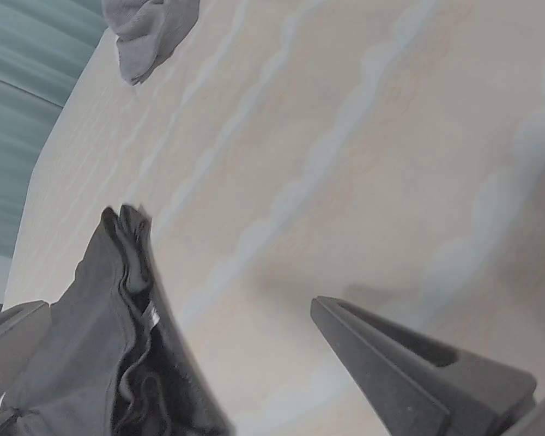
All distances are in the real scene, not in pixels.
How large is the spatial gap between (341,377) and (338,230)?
0.060m

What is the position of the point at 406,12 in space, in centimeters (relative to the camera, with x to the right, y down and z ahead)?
(7.7, -9.8, 12.4)

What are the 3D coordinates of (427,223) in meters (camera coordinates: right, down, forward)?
(0.059, 0.003, 0.107)

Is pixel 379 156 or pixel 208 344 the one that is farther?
pixel 208 344

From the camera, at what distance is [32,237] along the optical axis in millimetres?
588

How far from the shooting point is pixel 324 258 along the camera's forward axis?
0.427ft

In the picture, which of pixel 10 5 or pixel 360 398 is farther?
pixel 10 5

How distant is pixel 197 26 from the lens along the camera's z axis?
0.879 ft

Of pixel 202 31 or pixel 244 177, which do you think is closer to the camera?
pixel 244 177

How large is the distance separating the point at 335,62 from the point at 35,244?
734 millimetres

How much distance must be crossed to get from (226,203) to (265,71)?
3.71 inches

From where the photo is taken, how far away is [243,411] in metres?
0.129

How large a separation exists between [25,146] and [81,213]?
1.637m

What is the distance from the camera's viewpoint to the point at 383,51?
13.0 centimetres

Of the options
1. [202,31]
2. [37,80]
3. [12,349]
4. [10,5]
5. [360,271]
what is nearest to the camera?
[12,349]

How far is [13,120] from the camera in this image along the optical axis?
44.40 inches

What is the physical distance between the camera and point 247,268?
0.153 m

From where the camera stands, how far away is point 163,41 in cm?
27.4

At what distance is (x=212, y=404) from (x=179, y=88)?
263 millimetres

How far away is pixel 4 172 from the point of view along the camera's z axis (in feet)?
4.309

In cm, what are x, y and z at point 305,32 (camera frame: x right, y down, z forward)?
(2.9, -11.7, 16.5)

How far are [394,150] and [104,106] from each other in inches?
20.67

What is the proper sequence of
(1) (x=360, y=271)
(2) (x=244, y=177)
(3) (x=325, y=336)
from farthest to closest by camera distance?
(2) (x=244, y=177) → (1) (x=360, y=271) → (3) (x=325, y=336)
